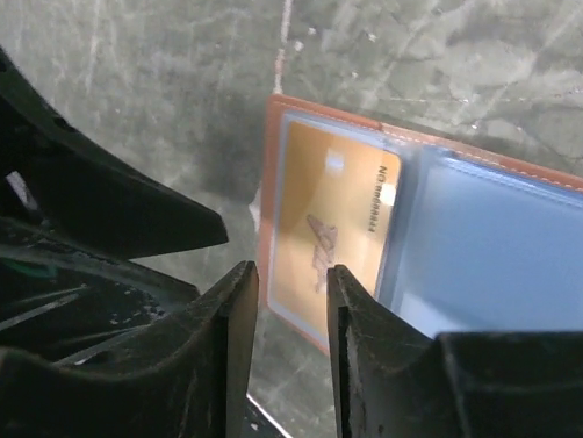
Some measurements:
* **depth to point (8, 406):** 3.2 centimeters
* **point (302, 222) distance from point (8, 406):** 16.0 centimeters
* **depth at point (278, 224):** 20.2 centimeters
